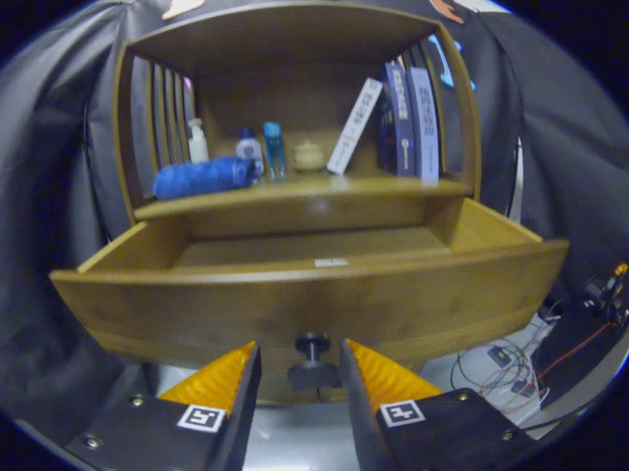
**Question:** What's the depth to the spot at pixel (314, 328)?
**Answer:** Approximately 0.154 m.

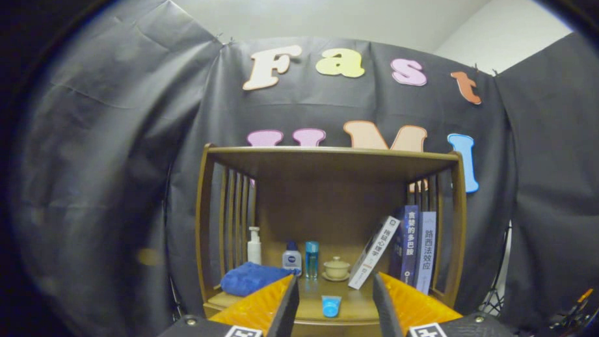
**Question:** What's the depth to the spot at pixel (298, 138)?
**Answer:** Approximately 0.878 m.

